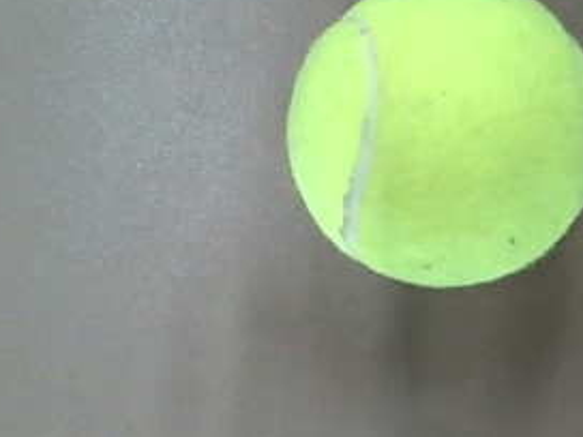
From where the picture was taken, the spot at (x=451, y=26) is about 13.3 centimetres away.
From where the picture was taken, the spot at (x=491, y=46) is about 13.2 centimetres away.
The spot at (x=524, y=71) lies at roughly 13.3 centimetres from the camera.
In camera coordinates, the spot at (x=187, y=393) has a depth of 20.6 centimetres.
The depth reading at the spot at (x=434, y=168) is 13.4 centimetres.
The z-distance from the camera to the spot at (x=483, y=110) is 13.2 centimetres.
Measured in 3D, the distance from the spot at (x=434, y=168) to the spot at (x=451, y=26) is 2.3 centimetres.
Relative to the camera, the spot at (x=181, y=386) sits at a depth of 20.6 centimetres.
